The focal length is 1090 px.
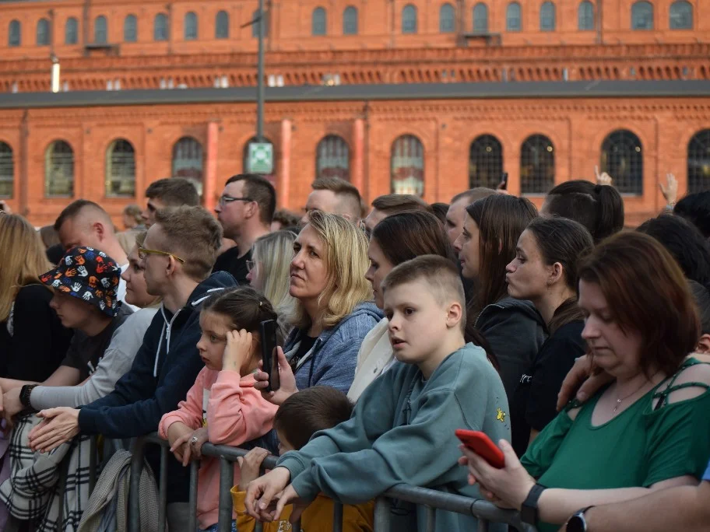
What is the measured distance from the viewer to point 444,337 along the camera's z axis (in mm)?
4125

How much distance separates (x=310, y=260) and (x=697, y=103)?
37.6m

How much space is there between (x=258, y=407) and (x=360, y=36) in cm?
5117

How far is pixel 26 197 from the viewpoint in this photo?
46.3 meters

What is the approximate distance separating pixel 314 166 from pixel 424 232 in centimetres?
3806

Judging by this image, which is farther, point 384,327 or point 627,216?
point 627,216

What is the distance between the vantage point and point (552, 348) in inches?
170

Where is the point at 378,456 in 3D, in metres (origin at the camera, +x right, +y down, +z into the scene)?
(0.09, 0.69, 3.93)

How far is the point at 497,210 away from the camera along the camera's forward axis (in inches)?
218

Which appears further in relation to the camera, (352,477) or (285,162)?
(285,162)

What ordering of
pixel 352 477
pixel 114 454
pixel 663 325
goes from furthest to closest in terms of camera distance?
1. pixel 114 454
2. pixel 352 477
3. pixel 663 325

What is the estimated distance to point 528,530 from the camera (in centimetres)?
340

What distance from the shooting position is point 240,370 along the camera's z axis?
5382 millimetres

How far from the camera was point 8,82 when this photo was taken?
51.2 m

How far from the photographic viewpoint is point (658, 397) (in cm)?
325

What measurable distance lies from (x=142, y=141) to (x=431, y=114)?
12.0 m

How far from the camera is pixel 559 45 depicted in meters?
44.8

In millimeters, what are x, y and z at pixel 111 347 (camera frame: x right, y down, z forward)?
(-1430, 478, 6431)

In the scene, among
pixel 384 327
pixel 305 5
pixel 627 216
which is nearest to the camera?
pixel 384 327

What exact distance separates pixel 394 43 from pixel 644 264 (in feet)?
172

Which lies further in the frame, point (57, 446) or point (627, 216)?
point (627, 216)

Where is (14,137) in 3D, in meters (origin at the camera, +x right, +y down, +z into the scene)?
(-14.42, -5.45, 46.36)

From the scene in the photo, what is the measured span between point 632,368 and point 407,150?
39.5 metres
